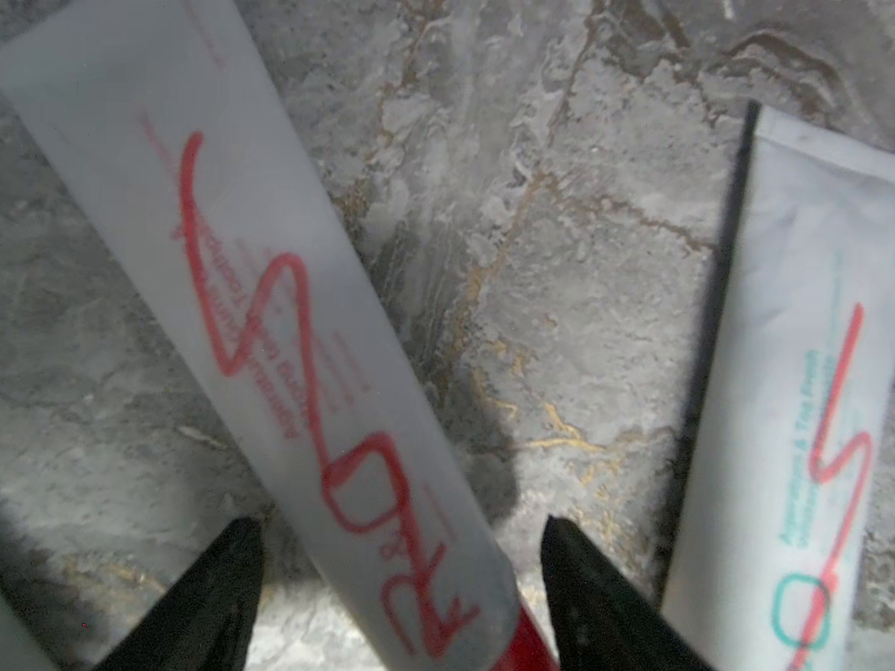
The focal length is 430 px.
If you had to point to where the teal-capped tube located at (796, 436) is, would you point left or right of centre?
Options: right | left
right
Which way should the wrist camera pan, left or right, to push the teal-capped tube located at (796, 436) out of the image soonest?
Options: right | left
left
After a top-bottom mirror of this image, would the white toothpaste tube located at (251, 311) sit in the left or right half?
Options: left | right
left
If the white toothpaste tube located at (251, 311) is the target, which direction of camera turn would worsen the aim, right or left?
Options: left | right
right
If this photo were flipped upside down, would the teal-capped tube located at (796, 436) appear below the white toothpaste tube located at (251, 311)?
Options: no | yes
no
